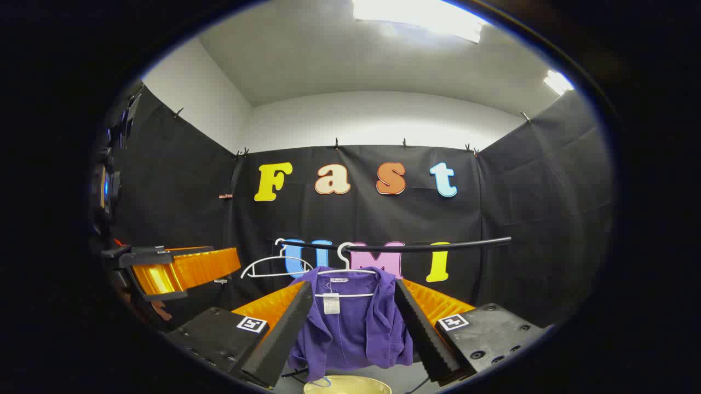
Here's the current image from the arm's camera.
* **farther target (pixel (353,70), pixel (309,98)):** Pixel (309,98).
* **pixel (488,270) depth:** 77.7 cm.
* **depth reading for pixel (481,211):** 96.4 cm.
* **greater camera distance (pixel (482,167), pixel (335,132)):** Pixel (335,132).
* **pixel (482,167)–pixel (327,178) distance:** 117.7 cm.
